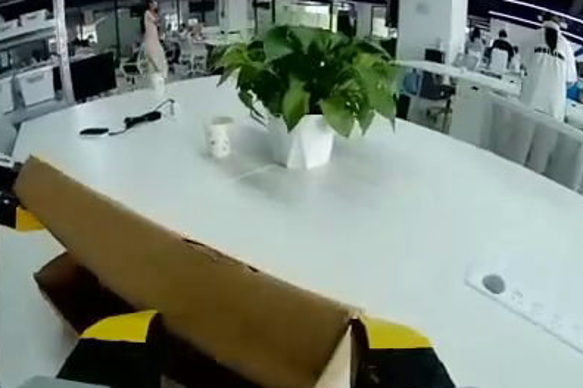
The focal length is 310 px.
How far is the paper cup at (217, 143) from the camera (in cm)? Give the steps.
Actual span: about 9.5 cm
Edges: (216, 158), (220, 117)
Span in pixels = sqrt((220 - 216)^2 + (158 - 117)^2) = 41 px
Distance from the camera = focal length * actual span / span in pixels = 310 * 9.5 / 41 = 71.8 cm
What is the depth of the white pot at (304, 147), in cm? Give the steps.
Actual span: about 13.6 cm
Edges: (270, 141), (333, 141)
Span in pixels = 333 - 270 = 63 px
Distance from the camera = focal length * actual span / span in pixels = 310 * 13.6 / 63 = 66.9 cm
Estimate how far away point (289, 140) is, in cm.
62.6
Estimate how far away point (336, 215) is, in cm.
50.6
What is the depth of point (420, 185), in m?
0.59
